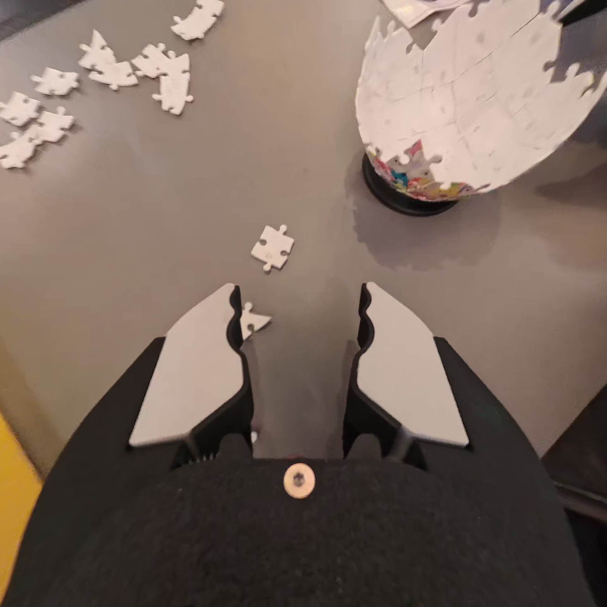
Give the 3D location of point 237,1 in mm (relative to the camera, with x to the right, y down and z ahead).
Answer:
(-69, -316, 266)

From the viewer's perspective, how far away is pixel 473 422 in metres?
0.063

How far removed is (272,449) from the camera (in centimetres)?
17.2

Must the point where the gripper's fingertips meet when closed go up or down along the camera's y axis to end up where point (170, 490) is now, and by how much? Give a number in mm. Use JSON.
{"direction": "down", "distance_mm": 44}

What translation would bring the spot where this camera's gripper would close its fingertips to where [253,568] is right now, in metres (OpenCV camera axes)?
(-0.006, 0.050, -0.104)

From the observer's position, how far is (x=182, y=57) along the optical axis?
0.243 meters

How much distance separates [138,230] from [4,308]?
0.111m

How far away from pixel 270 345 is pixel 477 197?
213mm

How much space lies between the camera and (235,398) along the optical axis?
0.225 ft

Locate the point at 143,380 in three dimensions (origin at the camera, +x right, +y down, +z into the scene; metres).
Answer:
(-0.047, 0.022, 0.074)

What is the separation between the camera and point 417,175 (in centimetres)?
15.0

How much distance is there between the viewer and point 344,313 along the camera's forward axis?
194mm

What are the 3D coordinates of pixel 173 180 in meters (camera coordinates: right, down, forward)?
(-0.111, -0.105, 0.218)

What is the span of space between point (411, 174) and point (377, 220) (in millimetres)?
62

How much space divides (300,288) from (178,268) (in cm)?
9.7

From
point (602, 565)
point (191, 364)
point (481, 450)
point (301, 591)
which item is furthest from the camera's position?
point (602, 565)

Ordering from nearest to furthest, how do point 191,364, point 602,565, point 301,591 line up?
point 301,591
point 191,364
point 602,565

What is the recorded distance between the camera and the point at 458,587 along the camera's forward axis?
37mm

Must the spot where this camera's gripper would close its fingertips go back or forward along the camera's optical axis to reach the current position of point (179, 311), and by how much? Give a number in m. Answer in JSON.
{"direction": "forward", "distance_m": 0.049}

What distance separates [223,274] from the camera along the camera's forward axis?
7.85 inches

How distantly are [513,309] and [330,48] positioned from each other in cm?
29.6

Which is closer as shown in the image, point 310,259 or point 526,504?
point 526,504

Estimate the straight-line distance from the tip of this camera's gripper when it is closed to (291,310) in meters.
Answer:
0.053

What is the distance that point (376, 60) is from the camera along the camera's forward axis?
177 mm

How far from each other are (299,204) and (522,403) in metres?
0.224

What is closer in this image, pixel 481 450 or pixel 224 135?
pixel 481 450

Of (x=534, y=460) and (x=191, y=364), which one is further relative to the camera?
(x=191, y=364)
